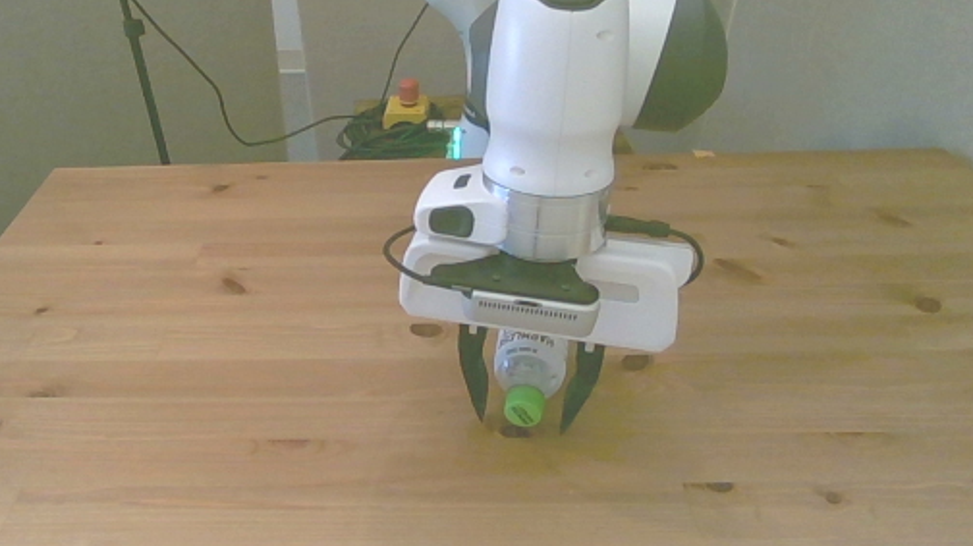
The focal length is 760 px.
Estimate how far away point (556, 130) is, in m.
0.454
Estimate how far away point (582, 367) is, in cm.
56.3
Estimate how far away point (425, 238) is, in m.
0.533
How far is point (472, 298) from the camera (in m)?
0.553
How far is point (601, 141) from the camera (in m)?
0.467
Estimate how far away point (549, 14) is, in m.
0.432
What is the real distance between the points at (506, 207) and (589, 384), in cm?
17.0
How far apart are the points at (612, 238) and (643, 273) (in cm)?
3.1
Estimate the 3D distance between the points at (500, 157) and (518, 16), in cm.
9.0
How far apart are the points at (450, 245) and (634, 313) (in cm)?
13.5
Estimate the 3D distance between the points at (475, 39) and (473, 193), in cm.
10.7
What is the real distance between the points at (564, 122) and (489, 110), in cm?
5.4
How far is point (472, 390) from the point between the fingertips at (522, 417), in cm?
5.0
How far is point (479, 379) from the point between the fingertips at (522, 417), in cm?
5.5
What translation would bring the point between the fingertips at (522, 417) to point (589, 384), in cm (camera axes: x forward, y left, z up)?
-4.5, -4.3, 3.7
